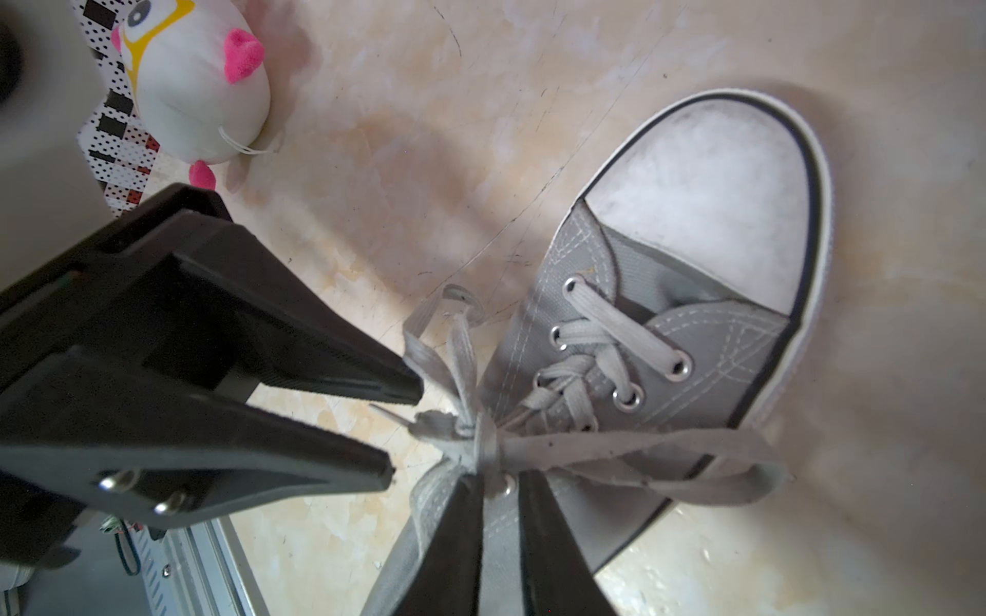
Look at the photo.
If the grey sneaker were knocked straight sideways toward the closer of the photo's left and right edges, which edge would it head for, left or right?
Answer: right
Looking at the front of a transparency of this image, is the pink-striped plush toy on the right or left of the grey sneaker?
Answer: left
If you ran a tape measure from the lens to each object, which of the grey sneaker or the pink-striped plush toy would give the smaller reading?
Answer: the grey sneaker
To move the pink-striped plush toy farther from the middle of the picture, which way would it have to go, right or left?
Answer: left
